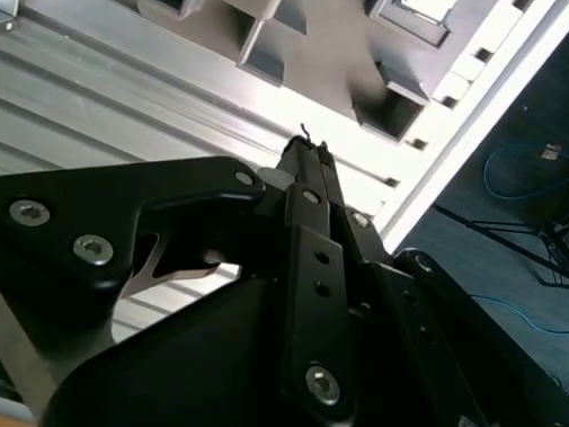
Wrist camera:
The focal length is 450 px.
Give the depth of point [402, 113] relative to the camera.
The camera is 0.317 metres from point [402, 113].
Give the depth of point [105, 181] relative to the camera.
The camera is 0.090 metres from point [105, 181].
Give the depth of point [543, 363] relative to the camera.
The camera is 1.824 metres from point [543, 363].
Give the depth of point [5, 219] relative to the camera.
The camera is 0.071 metres from point [5, 219].
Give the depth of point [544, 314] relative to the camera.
The camera is 1.667 metres from point [544, 314].
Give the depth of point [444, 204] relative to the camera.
The camera is 1.404 metres from point [444, 204].
